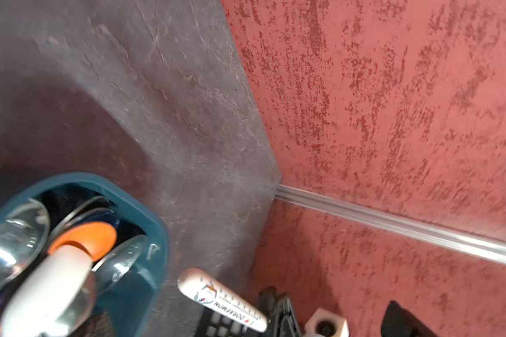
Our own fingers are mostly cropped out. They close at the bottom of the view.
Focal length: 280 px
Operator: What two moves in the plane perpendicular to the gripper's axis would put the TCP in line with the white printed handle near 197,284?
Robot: Shift 2.8 centimeters to the left and 3.4 centimeters down.
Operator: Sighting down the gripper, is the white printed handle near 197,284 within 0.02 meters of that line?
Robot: No
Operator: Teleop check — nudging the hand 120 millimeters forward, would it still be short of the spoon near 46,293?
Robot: No
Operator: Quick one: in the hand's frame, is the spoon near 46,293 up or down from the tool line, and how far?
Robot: In the gripper's frame, the vertical correction needed to align with the spoon near 46,293 is 7.1 centimeters down.
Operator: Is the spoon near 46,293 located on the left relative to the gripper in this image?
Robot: Yes
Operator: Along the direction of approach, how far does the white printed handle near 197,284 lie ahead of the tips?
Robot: The white printed handle near 197,284: 4.6 centimeters.
